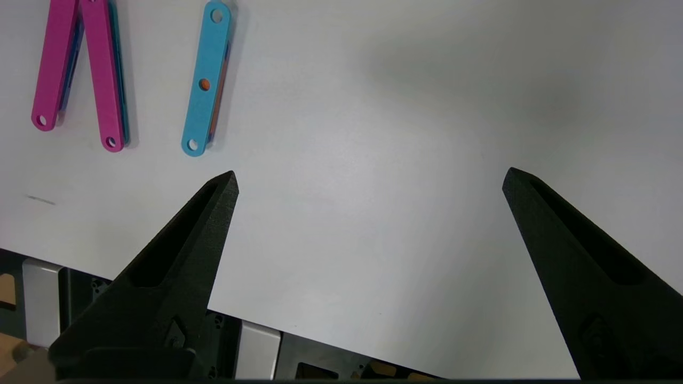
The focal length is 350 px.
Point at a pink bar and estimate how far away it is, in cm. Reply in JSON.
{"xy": [48, 79], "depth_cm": 28.7}
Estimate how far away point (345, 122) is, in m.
0.271
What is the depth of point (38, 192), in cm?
34.4
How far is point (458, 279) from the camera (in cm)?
29.9
